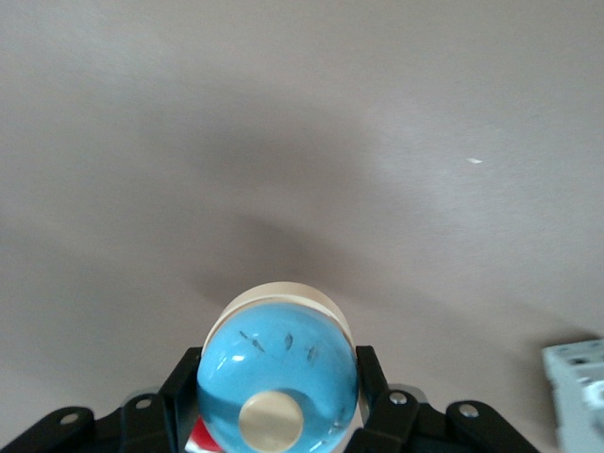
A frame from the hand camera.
Estimate how far the spot at (542, 61) lies from the spot at (356, 369) in the physical scene.
A) 9.8 cm
B) 19.9 cm
Answer: B)
How far into the scene is the spot at (145, 377), counting from the camera?
A) 27.5 cm
B) 15.1 cm
Answer: A)
Pick the farther one: the spot at (255, 85) or the spot at (154, 345).
A) the spot at (154, 345)
B) the spot at (255, 85)
Answer: A)
Need to know the nearer one: the spot at (356, 369) or the spot at (394, 58).
A) the spot at (394, 58)
B) the spot at (356, 369)
Answer: B)
How far back from the lens is the spot at (581, 36)?
A) 12.5 cm
B) 19.9 cm
Answer: B)
the depth at the spot at (542, 61)?
A) 11.5 cm
B) 20.4 cm
Answer: B)
Distance, the spot at (394, 58) to the spot at (255, 85)?
A) 2.1 cm
B) 8.5 cm
C) 4.2 cm
Answer: B)
